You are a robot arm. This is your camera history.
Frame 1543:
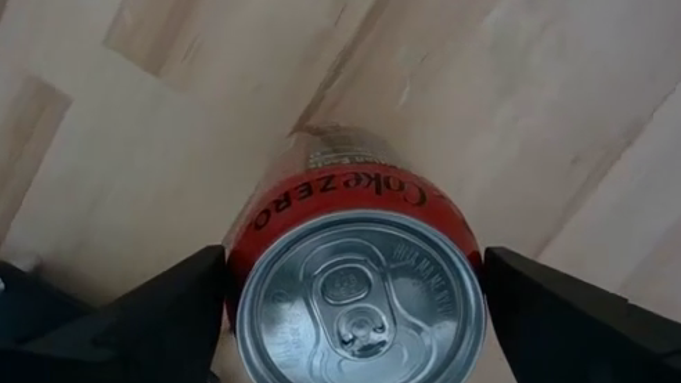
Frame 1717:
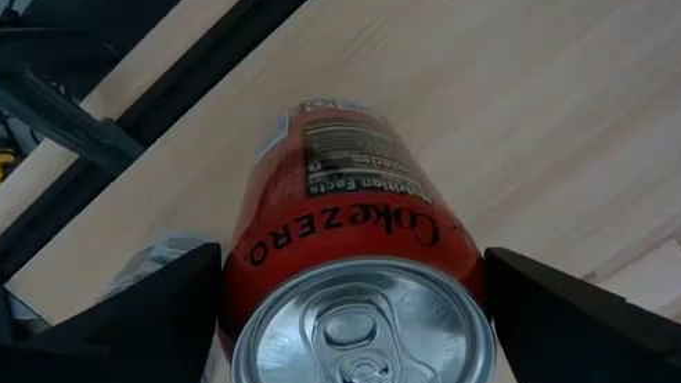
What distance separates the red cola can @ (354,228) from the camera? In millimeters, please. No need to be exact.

91

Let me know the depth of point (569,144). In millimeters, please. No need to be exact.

213

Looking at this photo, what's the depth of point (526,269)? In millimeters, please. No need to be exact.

93

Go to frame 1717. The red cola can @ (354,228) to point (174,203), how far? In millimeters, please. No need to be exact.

148

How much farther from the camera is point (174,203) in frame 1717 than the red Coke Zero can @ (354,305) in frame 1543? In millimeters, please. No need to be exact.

114

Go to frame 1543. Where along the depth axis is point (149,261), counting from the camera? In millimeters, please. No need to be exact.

222

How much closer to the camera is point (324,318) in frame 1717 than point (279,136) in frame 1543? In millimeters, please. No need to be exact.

118

